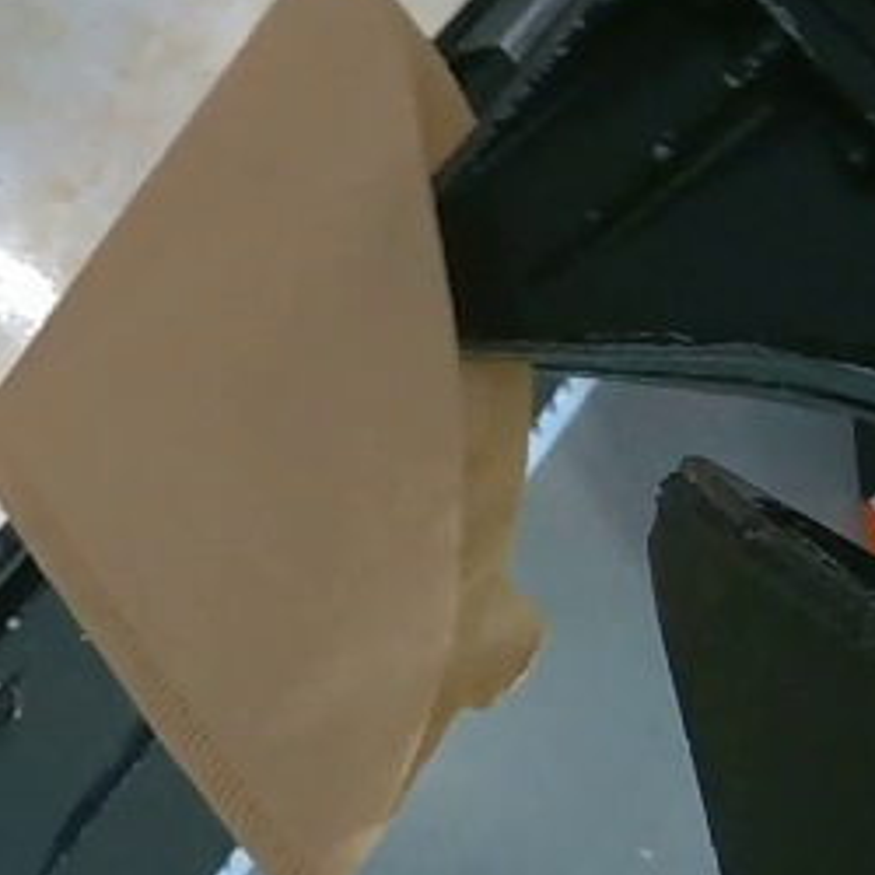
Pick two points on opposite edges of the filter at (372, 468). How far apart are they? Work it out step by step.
Real size ≈ 9.0 cm
Edge pixels: (103, 242), (537, 607)
Apparent size = √((537 − 103)² + (607 − 242)²) = 567 px
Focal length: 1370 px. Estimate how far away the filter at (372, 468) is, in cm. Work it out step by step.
Depth = focal length × real size ÷ apparent size = 1370 × 9.0 ÷ 567 = 21.7 cm
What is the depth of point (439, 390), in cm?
19.5
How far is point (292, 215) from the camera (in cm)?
21.1
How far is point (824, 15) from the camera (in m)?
0.169
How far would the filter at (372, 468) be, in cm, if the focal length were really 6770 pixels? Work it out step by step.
Depth = focal length × real size ÷ apparent size = 6770 × 9.0 ÷ 567 = 107.5 cm
